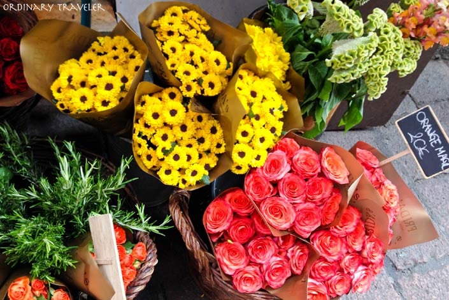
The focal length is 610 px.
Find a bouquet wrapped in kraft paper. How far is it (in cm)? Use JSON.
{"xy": [93, 85], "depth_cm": 97.9}
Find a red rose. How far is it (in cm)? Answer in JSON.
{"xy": [277, 212], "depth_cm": 99.7}
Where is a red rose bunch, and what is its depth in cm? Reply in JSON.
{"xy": [298, 186], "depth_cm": 102.0}
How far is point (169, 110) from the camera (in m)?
0.98
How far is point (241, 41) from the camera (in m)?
1.01
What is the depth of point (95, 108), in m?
0.98
